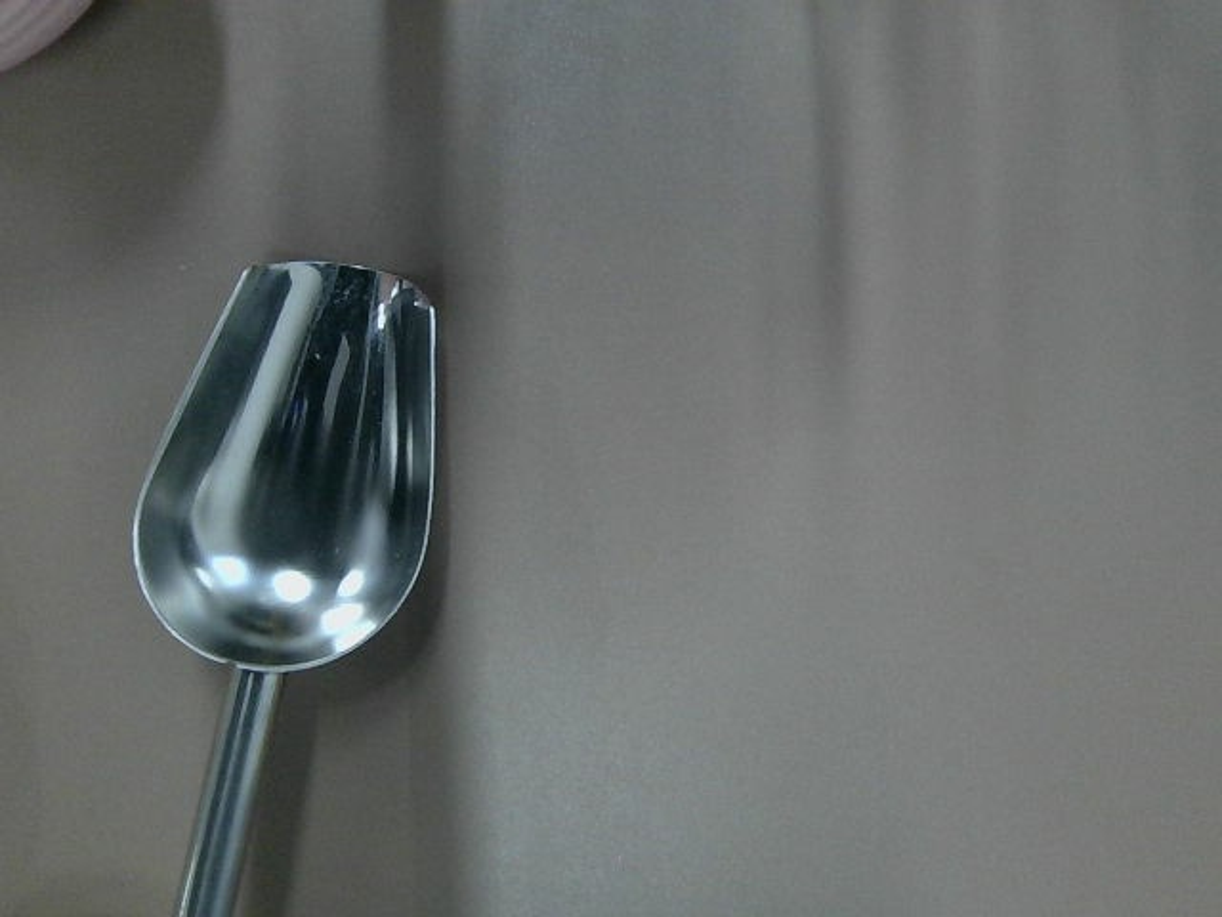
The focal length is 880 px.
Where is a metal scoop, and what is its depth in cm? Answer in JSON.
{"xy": [287, 497], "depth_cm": 29.0}
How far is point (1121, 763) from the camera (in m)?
0.346
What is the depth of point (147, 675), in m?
0.333
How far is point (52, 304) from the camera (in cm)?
32.8
